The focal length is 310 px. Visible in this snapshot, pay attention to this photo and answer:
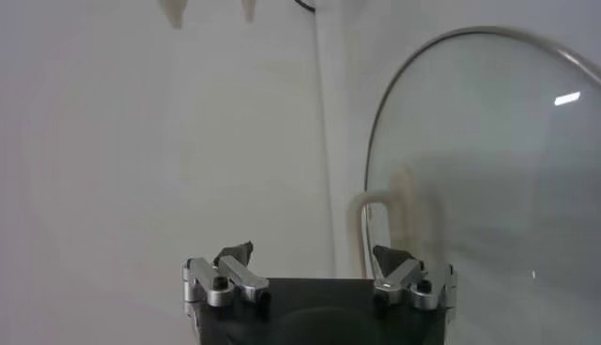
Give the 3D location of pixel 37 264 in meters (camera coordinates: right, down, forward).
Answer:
(-0.417, 0.143, 0.482)

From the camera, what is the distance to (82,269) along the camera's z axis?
492mm

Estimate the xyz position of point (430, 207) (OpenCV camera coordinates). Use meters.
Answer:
(0.110, 0.029, 0.264)

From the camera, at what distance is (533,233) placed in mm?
156

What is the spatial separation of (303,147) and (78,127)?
368 millimetres

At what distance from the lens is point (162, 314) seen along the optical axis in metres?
0.511

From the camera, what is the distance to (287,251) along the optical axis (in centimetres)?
54.4

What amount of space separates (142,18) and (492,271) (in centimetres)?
59.1

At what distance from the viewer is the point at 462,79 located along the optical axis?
0.195m

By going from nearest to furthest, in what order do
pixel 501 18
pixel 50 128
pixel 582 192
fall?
pixel 582 192 < pixel 501 18 < pixel 50 128

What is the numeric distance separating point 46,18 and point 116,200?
30.7 cm

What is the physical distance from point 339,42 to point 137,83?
1.099 feet

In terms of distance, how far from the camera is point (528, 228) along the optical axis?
0.159m

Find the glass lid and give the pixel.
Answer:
(488, 159)

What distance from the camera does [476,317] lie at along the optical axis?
20.1cm

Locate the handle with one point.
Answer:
(379,220)

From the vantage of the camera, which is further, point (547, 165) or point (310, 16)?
point (310, 16)

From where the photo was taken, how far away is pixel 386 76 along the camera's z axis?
298mm

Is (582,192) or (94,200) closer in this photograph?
(582,192)
